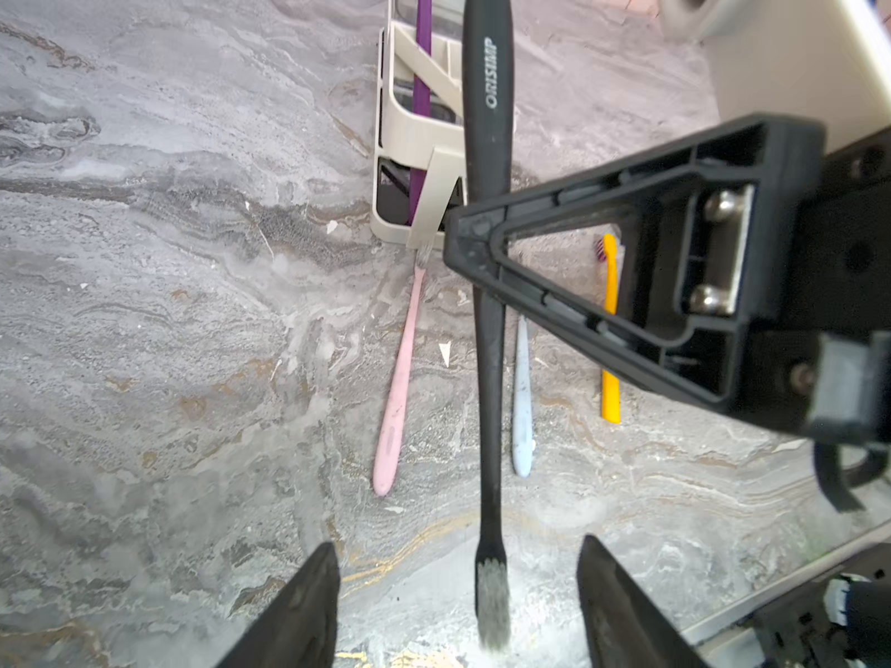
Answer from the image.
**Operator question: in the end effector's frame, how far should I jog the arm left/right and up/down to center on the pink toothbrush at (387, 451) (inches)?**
To line the gripper up with the pink toothbrush at (387, 451) in its own frame, it should move 1.8 in left and 3.3 in down.

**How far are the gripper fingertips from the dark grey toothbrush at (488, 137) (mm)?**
The dark grey toothbrush at (488, 137) is 102 mm away.

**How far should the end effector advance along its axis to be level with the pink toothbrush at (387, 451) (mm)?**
128 mm.

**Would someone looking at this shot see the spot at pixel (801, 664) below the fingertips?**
Yes.

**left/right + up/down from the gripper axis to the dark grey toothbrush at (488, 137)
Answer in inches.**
To line the gripper up with the dark grey toothbrush at (488, 137) in its own frame, it should move 0.3 in right and 3.5 in up.

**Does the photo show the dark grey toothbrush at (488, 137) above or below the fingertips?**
In the photo, the dark grey toothbrush at (488, 137) is above the fingertips.

